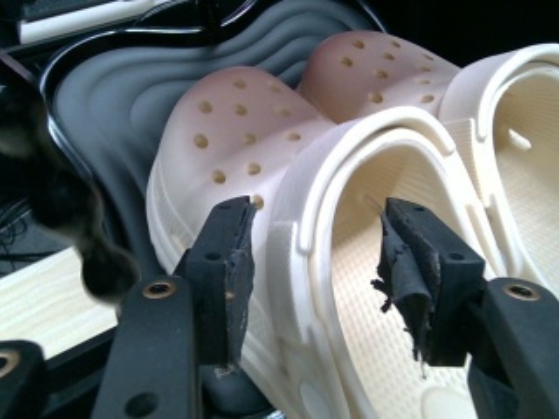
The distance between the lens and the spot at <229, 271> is 8 centimeters.
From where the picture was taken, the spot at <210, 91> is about 20 centimeters away.
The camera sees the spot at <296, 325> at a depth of 11 centimeters.
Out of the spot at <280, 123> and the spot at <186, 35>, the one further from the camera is the spot at <186, 35>.
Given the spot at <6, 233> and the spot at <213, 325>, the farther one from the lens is the spot at <6, 233>.
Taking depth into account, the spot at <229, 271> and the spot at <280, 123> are 12 centimeters apart.
